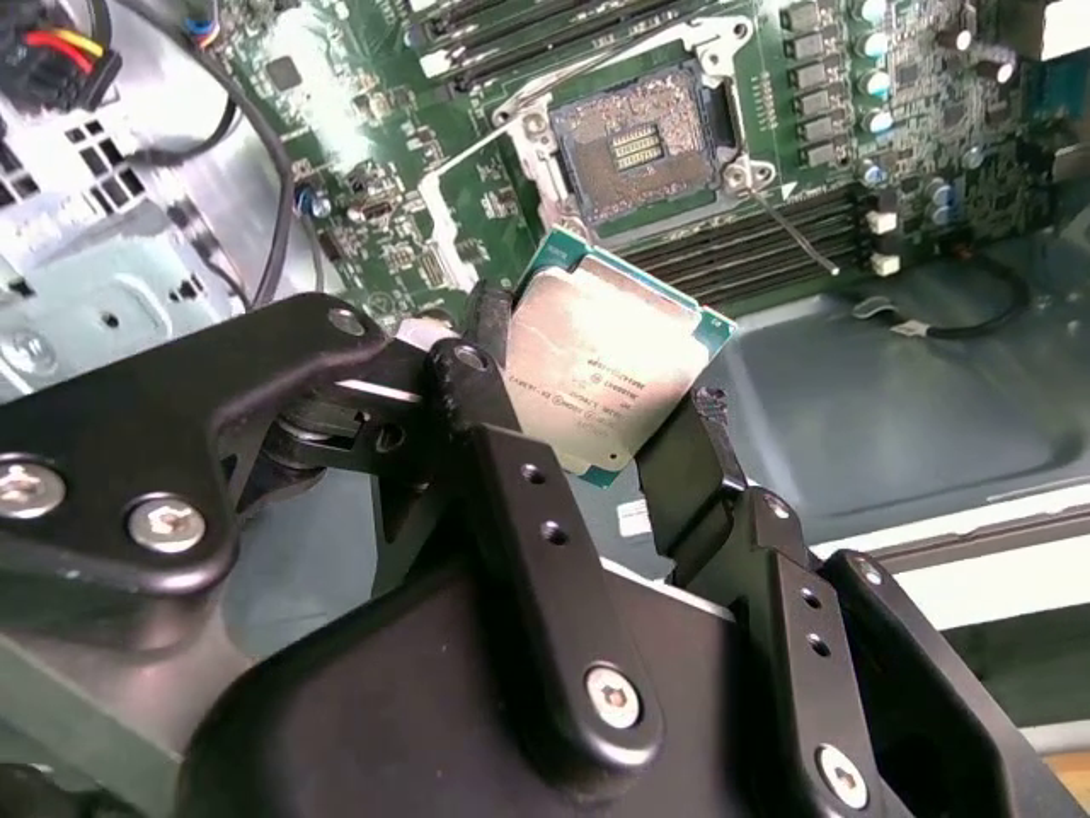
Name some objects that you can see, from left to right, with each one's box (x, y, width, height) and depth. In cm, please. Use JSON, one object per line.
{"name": "black cable connector", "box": [77, 49, 46, 62], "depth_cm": 22.6}
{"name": "black cable", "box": [128, 97, 110, 72], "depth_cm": 28.8}
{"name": "green motherboard", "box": [215, 0, 846, 325], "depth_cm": 26.9}
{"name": "black cable", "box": [926, 254, 106, 87], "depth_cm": 25.5}

